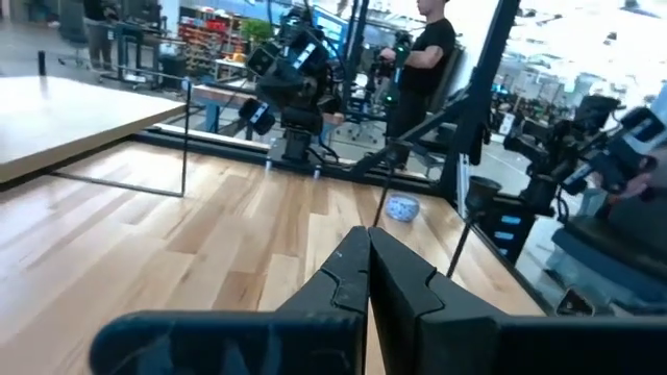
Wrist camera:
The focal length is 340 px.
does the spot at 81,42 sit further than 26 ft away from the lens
nope
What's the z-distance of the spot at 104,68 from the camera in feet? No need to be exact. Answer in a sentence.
That's 14 ft.
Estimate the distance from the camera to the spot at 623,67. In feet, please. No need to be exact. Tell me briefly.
Looks like 12 ft.
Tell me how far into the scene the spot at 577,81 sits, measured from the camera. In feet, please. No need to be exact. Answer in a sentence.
I'd estimate 12 ft.
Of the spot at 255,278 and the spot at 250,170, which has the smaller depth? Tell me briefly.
The spot at 255,278.
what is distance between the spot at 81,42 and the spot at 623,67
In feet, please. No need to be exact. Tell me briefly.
Somewhere around 21 ft.
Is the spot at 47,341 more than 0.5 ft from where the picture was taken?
yep
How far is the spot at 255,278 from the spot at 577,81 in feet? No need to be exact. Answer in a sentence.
The distance is about 15 ft.
